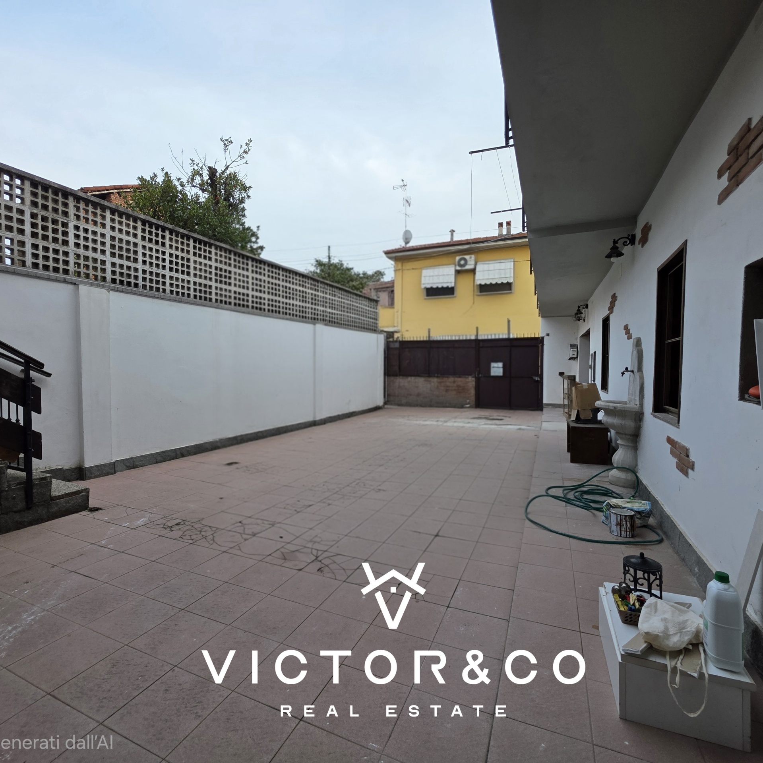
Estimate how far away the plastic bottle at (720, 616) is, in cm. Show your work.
Edge pixels: (723, 571), (723, 669)
True span ≈ 35.3 cm
Span in the image = 669 − 571 = 98 px
Focal length ≈ 380 px
Depth = focal length × true span ÷ span in the image = 380 × 35.3 ÷ 98 = 136.9 cm
